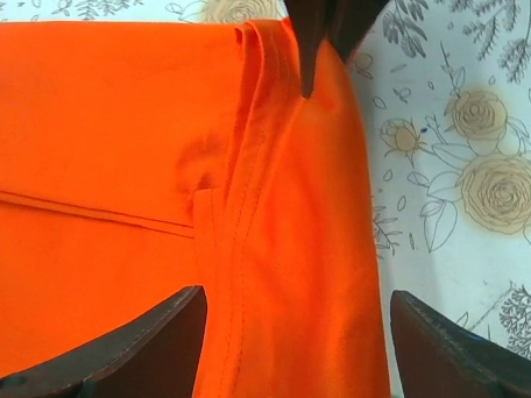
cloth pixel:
(77, 135)
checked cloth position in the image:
no checked cloth in this image
